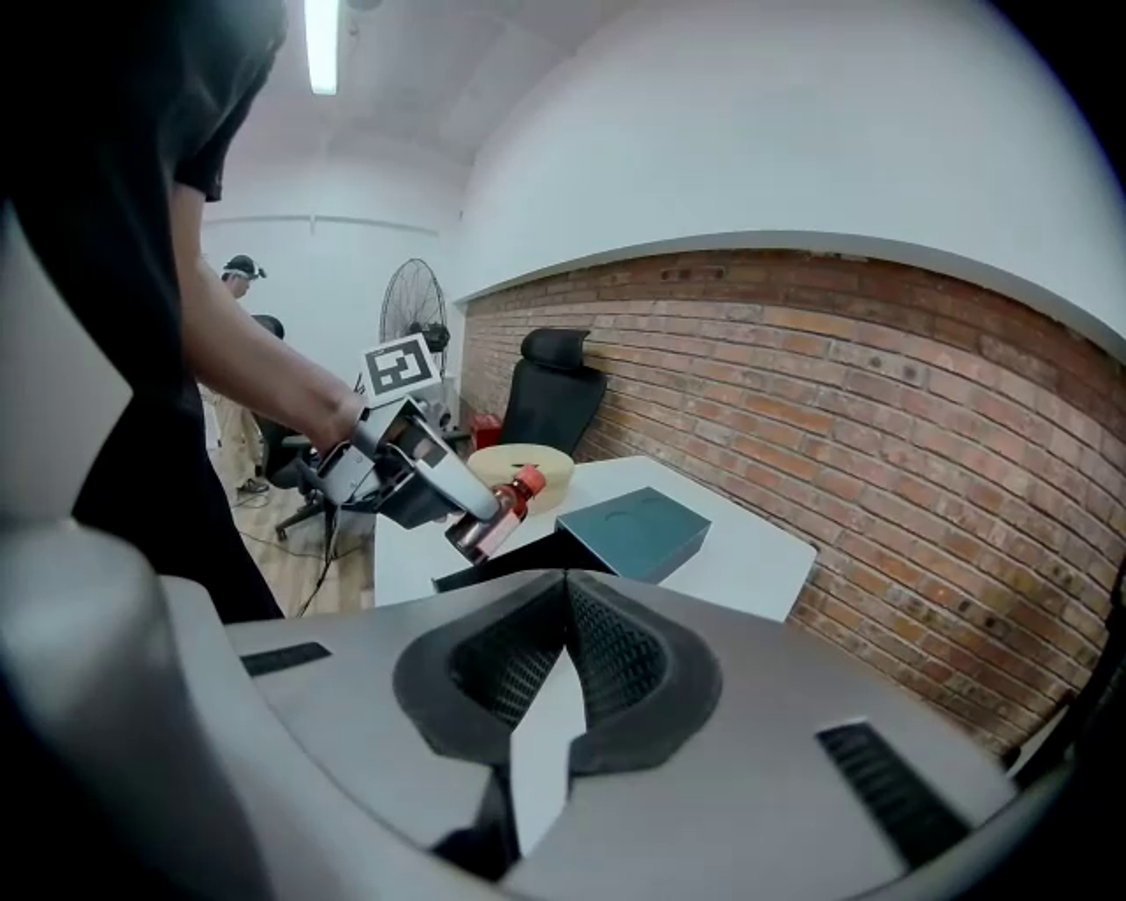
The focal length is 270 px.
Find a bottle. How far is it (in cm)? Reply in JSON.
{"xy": [475, 535], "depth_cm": 21.4}
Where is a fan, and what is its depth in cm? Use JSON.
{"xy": [400, 321], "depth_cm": 218.9}
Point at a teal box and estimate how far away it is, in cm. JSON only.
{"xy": [639, 534], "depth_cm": 39.3}
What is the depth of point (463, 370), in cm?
272.0
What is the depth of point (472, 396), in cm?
249.8
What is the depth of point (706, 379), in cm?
74.2
